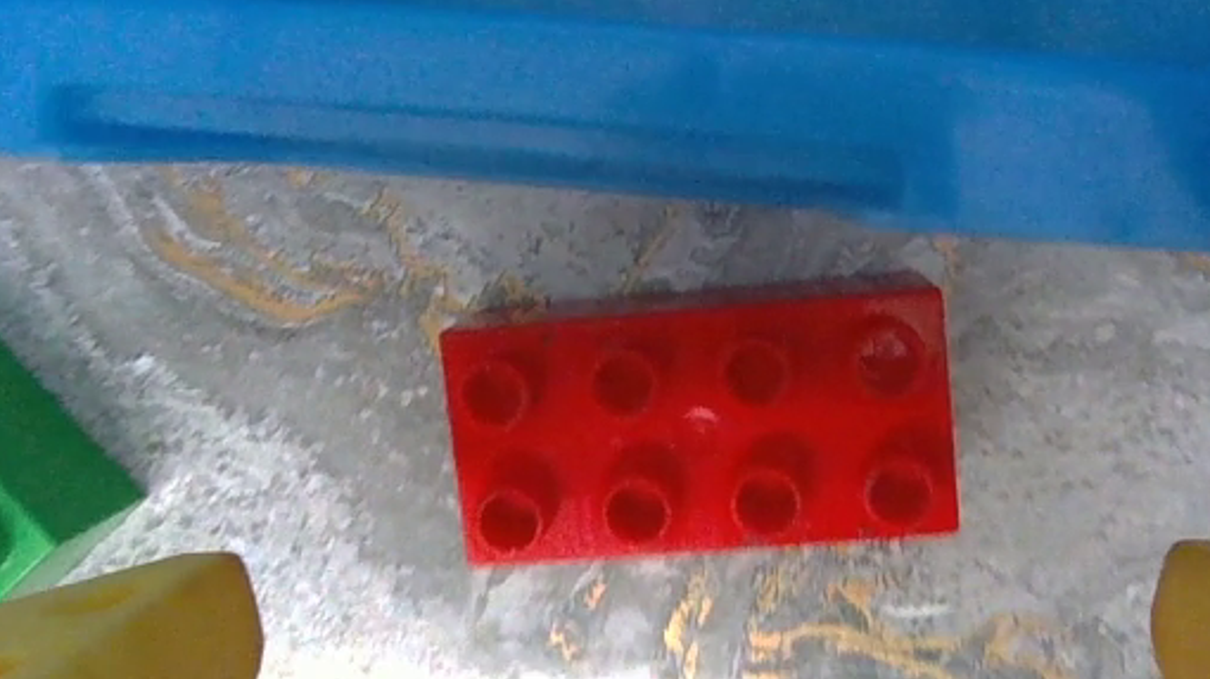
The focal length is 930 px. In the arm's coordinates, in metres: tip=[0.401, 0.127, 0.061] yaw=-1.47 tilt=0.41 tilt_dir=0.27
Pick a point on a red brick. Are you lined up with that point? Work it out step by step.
Red brick: at (701, 421)
Going straight down, the gripper lands at: (722, 506)
Gap right in the picture ≈ -0.003 m
Gap up in the picture ≈ 0.011 m
Picture right, in the arm's axes = (cos(yaw), sin(yaw)) = (cos(-1.47), sin(-1.47)) = (0.101, -0.995)
Picture up, in the arm's axes = (-sin(yaw), cos(yaw)) = (0.995, 0.101)
Move = gap right × picture right + gap up × picture up = -0.003 × (0.101, -0.995) + 0.011 × (0.995, 0.101) = (0.011, 0.004) m
Goal = tip + move = (0.401, 0.127) + (0.011, 0.004) = (0.412, 0.131) m
Distance to move = √(0.011² + 0.004²) = 0.012 m
Lined up (within 0.02 m)? 0.012 < 0.02, so yes
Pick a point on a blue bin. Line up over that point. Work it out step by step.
Blue bin: at (648, 112)
Going straight down, the gripper lands at: (722, 506)
Gap right in the picture ≈ -0.003 m
Gap up in the picture ≈ 0.047 m
Picture right, in the arm's axes = (cos(yaw), sin(yaw)) = (cos(-1.47), sin(-1.47)) = (0.101, -0.995)
Picture up, in the arm's axes = (-sin(yaw), cos(yaw)) = (0.995, 0.101)
Move = gap right × picture right + gap up × picture up = -0.003 × (0.101, -0.995) + 0.047 × (0.995, 0.101) = (0.046, 0.008) m
Goal = tip + move = (0.401, 0.127) + (0.046, 0.008) = (0.447, 0.135) m
Distance to move = √(0.046² + 0.008²) = 0.047 m
Lined up already (within 0.02 m)? 0.047 ≥ 0.02, so no
